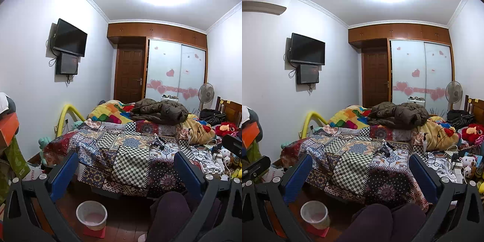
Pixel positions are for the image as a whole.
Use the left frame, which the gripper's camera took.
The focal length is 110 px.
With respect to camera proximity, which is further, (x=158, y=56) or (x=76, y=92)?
(x=158, y=56)

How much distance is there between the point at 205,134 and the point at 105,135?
3.105 ft

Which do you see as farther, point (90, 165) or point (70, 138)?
point (70, 138)

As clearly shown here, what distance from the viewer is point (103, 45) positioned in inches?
88.65

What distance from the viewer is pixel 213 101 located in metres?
1.783

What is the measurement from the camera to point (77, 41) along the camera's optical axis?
4.258ft

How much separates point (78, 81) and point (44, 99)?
29.18 inches

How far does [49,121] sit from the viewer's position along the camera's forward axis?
4.126ft

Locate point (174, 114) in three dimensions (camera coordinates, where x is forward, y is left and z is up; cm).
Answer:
(86.2, -43.0, 5.5)

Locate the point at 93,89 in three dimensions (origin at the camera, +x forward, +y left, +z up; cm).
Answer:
(228.7, 58.9, 64.9)

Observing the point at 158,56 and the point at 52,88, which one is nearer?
the point at 52,88

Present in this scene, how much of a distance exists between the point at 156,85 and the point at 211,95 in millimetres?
1287

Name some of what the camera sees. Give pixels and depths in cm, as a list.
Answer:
- brown jacket (159, 111): 99.5 cm
- small white bin (91, 214): 59.1 cm
- patchwork cover (126, 149): 68.8 cm

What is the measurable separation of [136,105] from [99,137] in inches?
23.40

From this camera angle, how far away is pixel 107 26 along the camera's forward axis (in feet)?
7.075

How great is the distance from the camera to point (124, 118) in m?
1.183

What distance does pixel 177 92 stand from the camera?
238.9cm
